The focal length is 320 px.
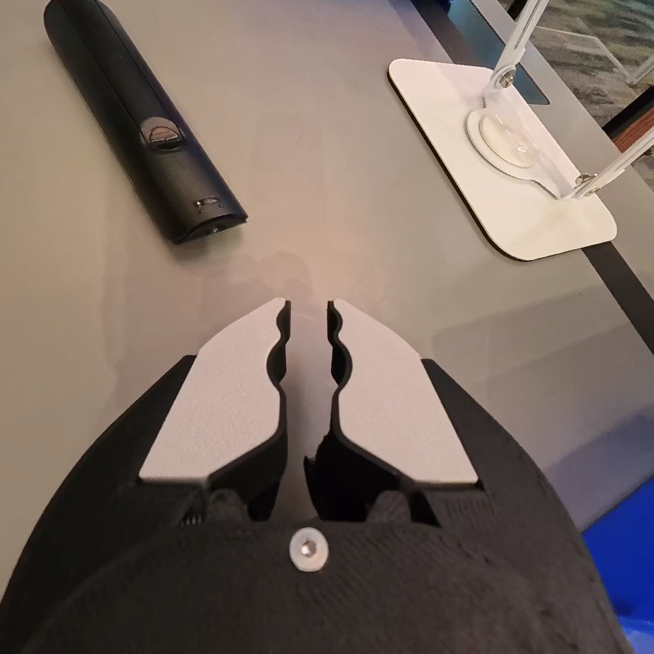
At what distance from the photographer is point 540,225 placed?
0.901ft

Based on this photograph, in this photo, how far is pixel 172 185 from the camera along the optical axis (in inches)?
6.10

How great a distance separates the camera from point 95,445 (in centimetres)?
6.6

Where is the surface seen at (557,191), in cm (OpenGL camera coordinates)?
(20.3, 12.0, -29.9)

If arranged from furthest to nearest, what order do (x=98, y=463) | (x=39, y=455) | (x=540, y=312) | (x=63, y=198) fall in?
(x=540, y=312) > (x=63, y=198) > (x=39, y=455) > (x=98, y=463)

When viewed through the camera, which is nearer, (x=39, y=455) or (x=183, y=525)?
(x=183, y=525)

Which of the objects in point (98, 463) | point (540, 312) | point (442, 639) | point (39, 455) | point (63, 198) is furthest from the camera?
point (540, 312)

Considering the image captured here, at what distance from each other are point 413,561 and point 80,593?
4.7 cm

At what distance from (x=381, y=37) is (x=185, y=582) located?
432 mm

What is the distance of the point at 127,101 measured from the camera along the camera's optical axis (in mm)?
165

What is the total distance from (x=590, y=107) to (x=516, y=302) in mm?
3238

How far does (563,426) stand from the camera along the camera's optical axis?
0.675ft

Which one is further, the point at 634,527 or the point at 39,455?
the point at 634,527

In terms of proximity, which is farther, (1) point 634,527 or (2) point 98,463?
(1) point 634,527

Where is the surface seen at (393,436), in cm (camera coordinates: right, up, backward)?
(1.4, -2.4, -7.3)

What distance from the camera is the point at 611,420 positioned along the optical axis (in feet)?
0.726

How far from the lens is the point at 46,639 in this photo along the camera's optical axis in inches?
1.53

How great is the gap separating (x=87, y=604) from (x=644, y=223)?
48.3 centimetres

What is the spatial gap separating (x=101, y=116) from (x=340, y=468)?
21.4cm

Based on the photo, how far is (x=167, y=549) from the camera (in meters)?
0.048

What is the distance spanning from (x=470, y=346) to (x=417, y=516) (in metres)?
0.161

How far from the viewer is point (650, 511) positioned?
0.570 feet

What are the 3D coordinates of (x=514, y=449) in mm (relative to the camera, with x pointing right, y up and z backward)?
(40, -26, -72)
